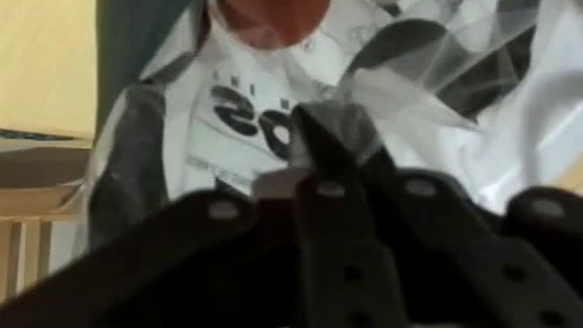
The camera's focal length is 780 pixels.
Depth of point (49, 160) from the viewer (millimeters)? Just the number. 1327
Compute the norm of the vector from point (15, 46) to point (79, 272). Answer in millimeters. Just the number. 492
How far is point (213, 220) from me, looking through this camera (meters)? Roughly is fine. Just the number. 0.12
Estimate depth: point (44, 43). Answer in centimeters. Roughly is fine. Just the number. 56
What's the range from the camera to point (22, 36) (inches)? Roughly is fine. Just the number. 21
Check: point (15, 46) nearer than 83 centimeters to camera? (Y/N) Y.
